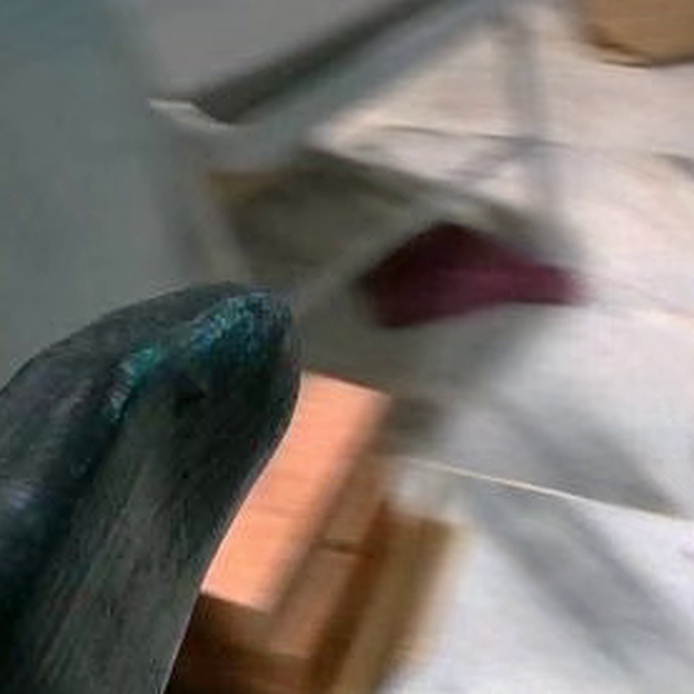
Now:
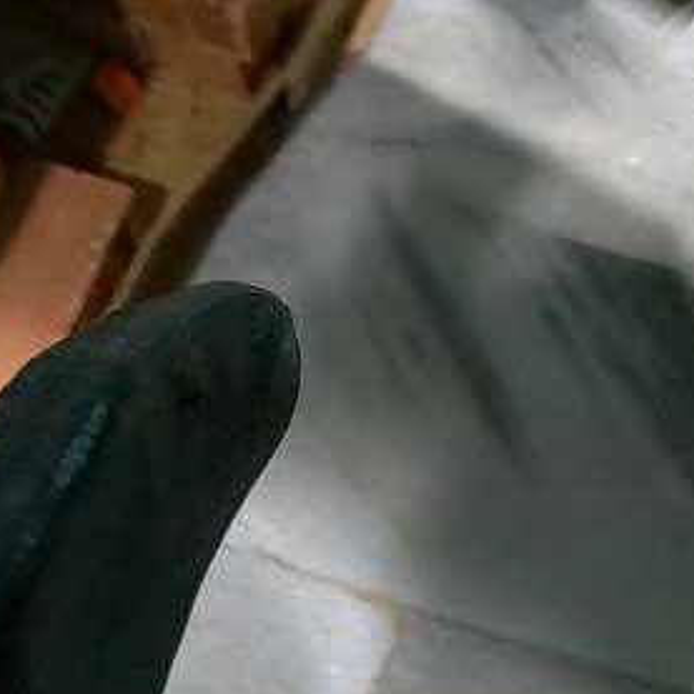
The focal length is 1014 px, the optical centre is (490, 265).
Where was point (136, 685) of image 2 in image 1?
on the gripper
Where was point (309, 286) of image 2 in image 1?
out of view
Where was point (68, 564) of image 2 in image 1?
on the gripper
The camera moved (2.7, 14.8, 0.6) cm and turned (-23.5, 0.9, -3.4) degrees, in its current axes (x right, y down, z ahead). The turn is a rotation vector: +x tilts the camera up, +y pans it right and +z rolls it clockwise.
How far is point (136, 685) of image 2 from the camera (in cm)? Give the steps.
Same point in image 1: it moves with the camera, so can't triangulate
Estimated depth ~ 7.4 cm
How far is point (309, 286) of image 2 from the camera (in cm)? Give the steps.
Same point in image 1: out of view, so can't triangulate
Estimated depth ~ 80.9 cm
